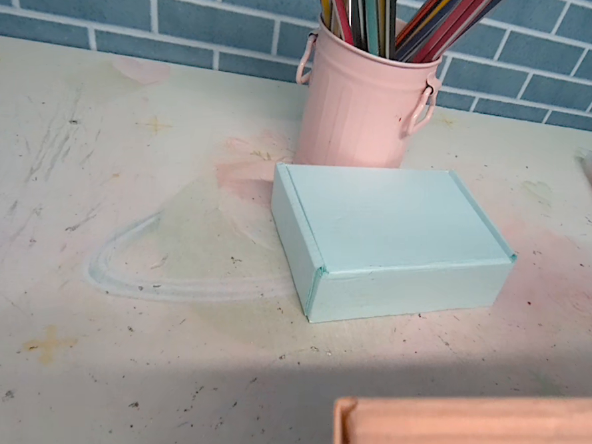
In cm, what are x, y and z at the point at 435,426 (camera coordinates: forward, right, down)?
(6.8, 2.3, 3.1)

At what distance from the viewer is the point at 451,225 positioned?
321mm

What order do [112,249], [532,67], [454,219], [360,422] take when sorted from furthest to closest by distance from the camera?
[532,67]
[454,219]
[112,249]
[360,422]

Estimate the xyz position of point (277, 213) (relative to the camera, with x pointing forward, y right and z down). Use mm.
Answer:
(341, -12, -3)

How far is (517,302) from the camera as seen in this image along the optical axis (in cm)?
33.6

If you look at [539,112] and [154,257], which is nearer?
[154,257]

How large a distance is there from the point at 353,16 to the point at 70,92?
26.6cm

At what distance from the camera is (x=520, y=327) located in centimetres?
31.6

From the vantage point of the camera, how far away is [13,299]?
26.7 cm

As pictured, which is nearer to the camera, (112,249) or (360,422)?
(360,422)

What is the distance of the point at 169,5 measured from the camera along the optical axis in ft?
1.702

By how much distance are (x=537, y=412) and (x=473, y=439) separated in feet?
0.041

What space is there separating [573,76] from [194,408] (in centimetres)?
65.7

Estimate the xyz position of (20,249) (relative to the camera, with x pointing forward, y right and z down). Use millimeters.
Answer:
(294, -165, 18)

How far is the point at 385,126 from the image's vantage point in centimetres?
34.2

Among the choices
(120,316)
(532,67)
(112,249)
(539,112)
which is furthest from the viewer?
(539,112)

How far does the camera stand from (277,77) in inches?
22.67

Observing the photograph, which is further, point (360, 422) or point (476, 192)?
point (476, 192)

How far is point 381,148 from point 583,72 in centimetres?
45.8

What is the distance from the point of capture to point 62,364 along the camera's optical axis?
241 mm

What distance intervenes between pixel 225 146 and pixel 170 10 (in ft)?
0.626

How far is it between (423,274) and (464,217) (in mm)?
73

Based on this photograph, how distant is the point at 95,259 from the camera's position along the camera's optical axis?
299mm
